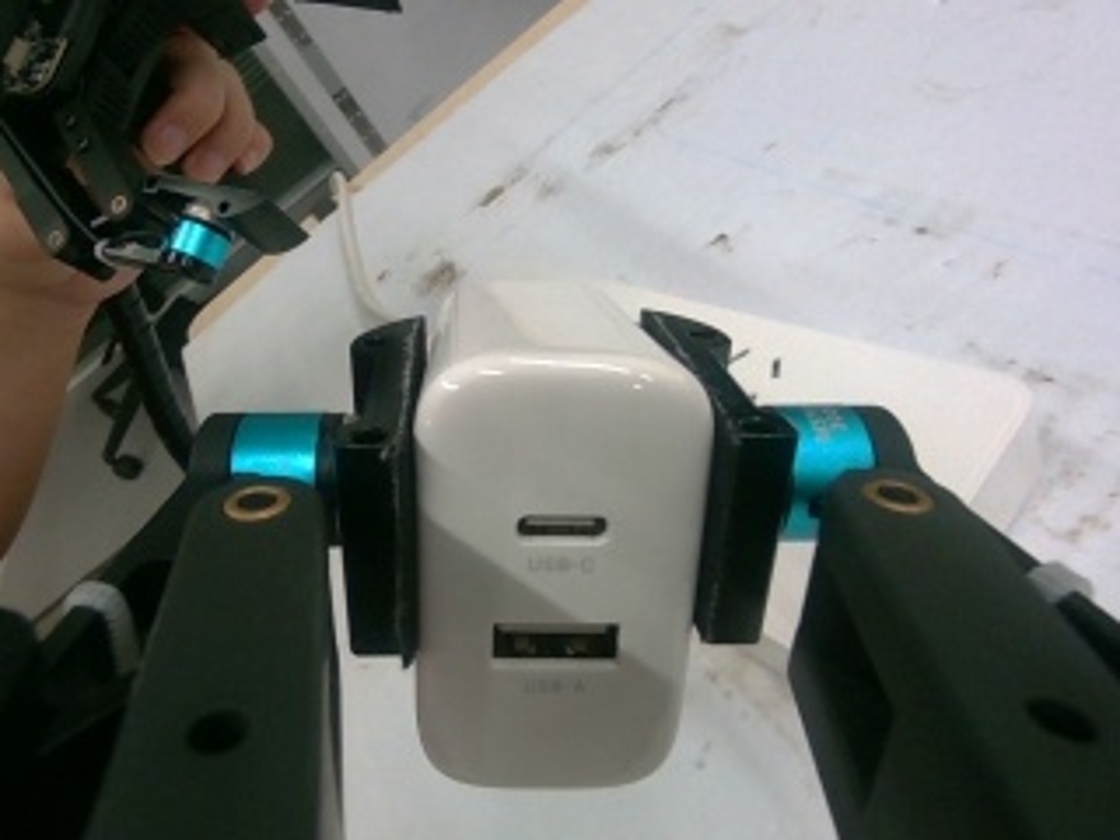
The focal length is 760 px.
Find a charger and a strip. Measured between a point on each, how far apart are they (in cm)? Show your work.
Charger: pixel (565, 540), depth ≈ 8.3 cm
Strip: pixel (985, 411), depth ≈ 18.0 cm
Difference across the image ≈ 11.3 cm
Depth difference = 18.0 - 8.3 = 9.7 cm
Total distance = sqrt(difference across the image^2 + depth difference^2) = sqrt(11.3^2 + 9.7^2) = 14.9 cm
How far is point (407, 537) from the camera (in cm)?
8.5
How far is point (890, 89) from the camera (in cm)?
31.4
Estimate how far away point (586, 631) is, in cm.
8.7
